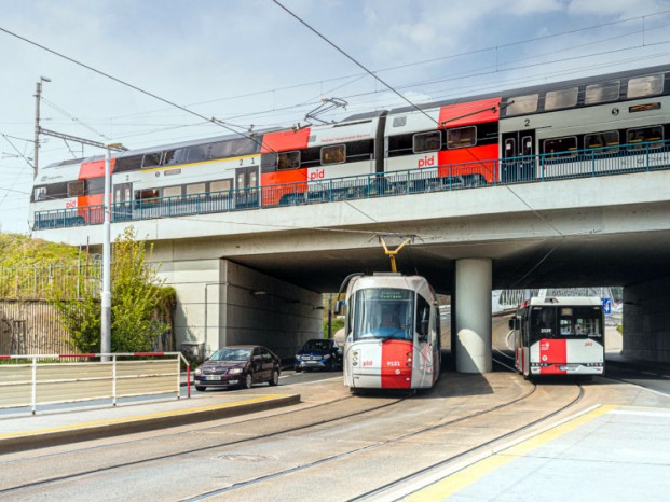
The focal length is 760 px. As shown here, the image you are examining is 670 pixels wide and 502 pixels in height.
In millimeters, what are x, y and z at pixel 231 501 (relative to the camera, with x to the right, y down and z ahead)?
(-1064, 2577, 7763)

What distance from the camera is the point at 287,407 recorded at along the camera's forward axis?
61.7 ft

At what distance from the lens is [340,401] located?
20.8m

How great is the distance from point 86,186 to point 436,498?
3683cm

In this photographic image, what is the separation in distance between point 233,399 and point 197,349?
16835mm

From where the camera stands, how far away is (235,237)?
3502 centimetres

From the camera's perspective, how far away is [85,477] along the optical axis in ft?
30.0

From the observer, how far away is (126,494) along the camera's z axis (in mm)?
8074

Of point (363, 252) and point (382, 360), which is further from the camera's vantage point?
point (363, 252)

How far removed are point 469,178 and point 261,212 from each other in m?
9.39

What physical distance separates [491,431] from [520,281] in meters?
39.6

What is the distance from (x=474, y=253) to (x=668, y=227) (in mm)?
8152

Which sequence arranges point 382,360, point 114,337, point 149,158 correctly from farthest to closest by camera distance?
point 149,158, point 114,337, point 382,360

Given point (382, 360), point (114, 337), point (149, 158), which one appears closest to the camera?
point (382, 360)

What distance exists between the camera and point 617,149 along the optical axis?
26965mm

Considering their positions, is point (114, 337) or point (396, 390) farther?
point (114, 337)

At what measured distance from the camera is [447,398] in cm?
2145

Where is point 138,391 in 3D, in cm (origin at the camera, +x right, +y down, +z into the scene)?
(-465, 333, 1790)

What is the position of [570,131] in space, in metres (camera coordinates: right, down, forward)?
(8.69, -4.41, 27.86)

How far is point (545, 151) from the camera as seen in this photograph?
28523mm

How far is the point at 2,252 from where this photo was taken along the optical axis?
129 feet

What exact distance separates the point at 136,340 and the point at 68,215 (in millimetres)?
12077
